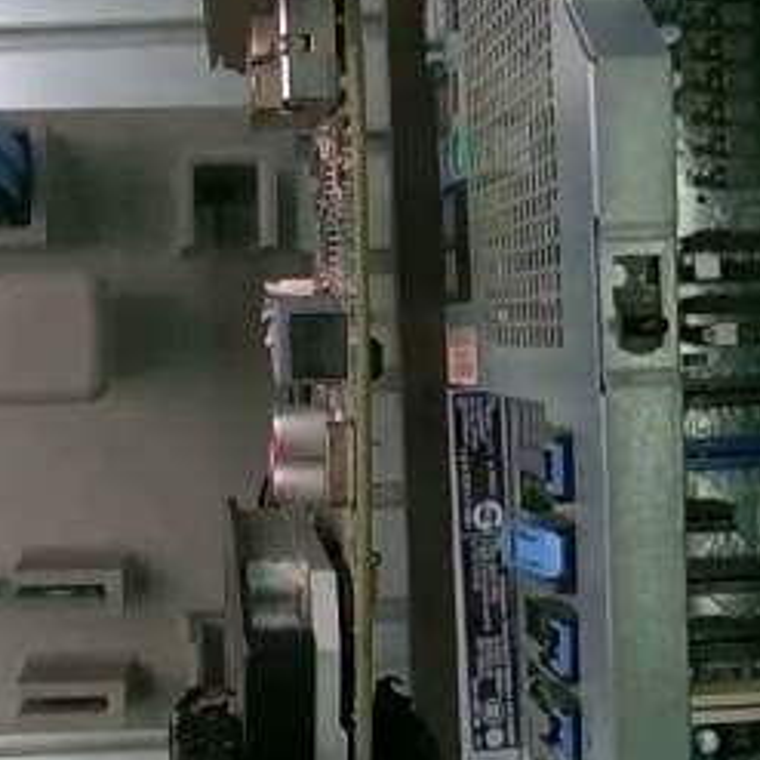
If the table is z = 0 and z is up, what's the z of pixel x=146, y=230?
0.0 centimetres
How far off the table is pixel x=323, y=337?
26.3 centimetres
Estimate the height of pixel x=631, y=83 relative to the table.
16.4 centimetres
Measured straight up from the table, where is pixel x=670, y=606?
16.4 centimetres
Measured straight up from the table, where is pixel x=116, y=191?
0.0 centimetres
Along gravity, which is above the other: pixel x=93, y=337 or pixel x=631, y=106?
Pixel x=631, y=106
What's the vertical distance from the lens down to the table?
41.0 centimetres
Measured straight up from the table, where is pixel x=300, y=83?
26.6 centimetres
